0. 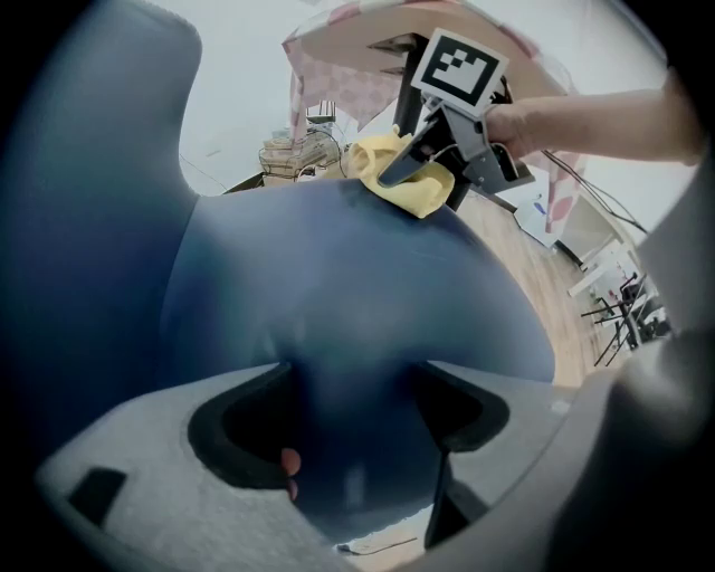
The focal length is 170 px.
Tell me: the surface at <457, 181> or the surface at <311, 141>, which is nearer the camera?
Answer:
the surface at <457, 181>
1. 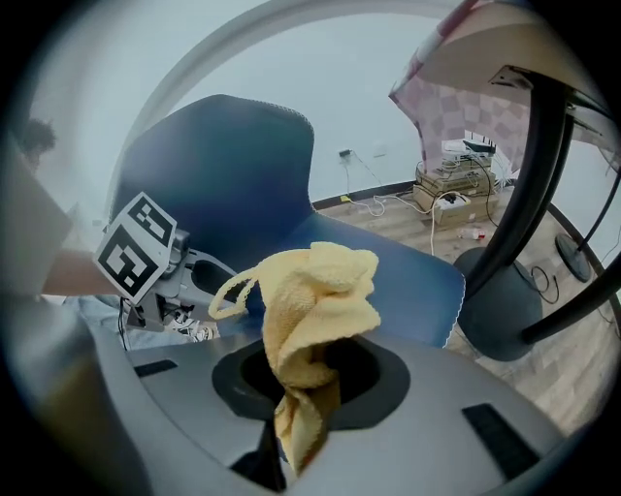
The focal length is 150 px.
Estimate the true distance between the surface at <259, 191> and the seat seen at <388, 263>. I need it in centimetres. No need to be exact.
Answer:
approx. 28 cm
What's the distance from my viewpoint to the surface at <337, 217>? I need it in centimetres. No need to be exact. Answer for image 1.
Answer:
approx. 111 cm
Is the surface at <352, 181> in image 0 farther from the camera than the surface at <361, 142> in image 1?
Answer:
no
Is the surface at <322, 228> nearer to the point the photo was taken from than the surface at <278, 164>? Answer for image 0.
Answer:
yes
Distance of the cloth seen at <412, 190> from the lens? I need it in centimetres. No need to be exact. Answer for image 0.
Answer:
approx. 20 cm
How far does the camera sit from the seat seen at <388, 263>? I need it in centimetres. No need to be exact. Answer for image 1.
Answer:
approx. 24 cm
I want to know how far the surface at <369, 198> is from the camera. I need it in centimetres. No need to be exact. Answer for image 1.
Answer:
approx. 113 cm
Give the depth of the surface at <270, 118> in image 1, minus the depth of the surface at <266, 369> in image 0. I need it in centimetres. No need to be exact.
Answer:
15 cm
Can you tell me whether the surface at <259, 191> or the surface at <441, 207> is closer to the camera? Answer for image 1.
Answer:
the surface at <259, 191>
